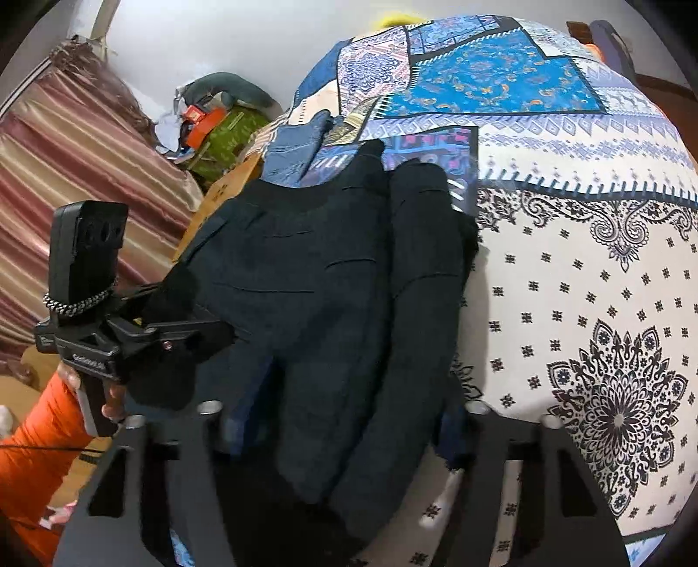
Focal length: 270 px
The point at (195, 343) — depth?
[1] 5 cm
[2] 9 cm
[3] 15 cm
3
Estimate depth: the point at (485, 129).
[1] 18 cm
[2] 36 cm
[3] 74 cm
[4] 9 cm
1
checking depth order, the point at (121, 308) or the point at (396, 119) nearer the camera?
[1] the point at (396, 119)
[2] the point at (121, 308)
2
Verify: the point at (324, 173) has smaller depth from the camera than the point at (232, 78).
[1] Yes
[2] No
1
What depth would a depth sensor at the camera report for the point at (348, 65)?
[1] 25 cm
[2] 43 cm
2
